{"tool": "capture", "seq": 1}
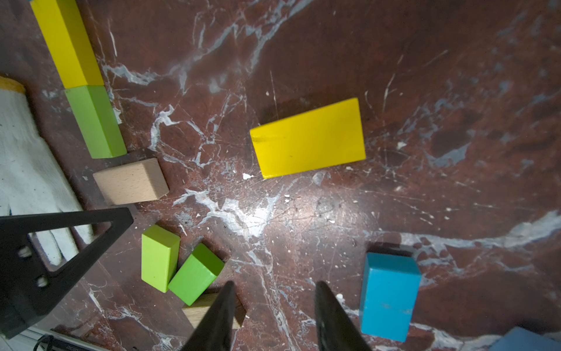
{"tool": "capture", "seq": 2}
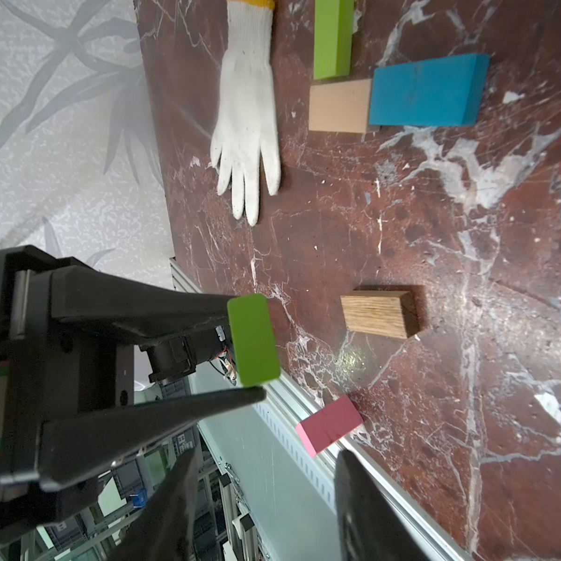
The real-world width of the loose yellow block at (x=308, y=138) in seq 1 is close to 3.0cm.
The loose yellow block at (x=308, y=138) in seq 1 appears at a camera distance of 10.9cm.
